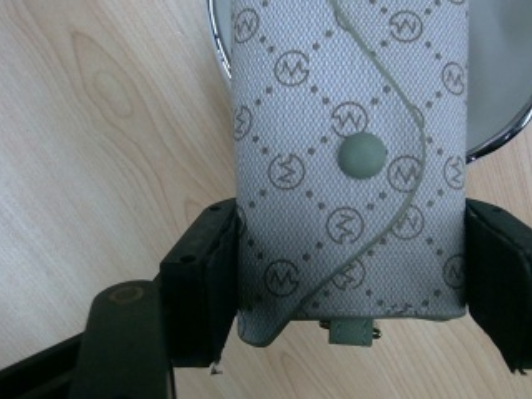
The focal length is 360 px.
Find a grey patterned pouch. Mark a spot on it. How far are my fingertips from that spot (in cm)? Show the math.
Where the fingertips would meet: at (346, 227), depth ≈ 11.2 cm
Grey patterned pouch: at (351, 167), depth ≈ 7.2 cm
Ahead = object depth - fingertip depth = 7.2 - 11.2 = -4.0 cm
Right of the fingertips ≈ -0.2 cm
Down from the fingertips ≈ -1.5 cm
Straight-line distance = √(ahead² + right² + down²) = √((-4.0)² + (-0.2)² + (-1.5)²) = 4.3 cm
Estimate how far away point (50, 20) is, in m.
0.170
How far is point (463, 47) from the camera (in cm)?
7.8
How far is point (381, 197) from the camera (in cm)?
7.4
